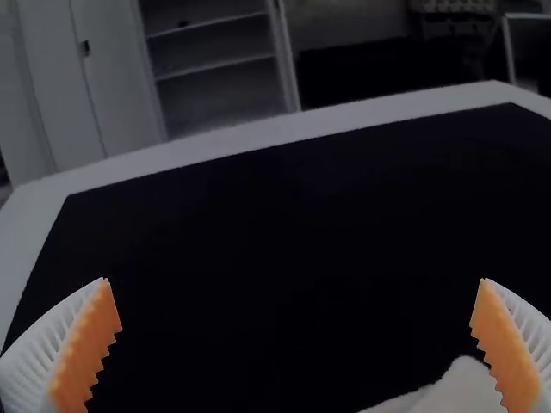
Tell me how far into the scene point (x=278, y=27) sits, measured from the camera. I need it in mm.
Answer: 3151 mm
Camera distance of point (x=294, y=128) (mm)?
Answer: 1009 mm
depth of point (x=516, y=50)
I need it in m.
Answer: 3.175 m
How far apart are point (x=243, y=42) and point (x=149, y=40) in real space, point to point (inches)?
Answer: 30.5 in
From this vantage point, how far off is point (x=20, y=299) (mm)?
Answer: 503 mm
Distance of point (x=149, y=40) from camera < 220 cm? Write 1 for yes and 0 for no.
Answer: 0
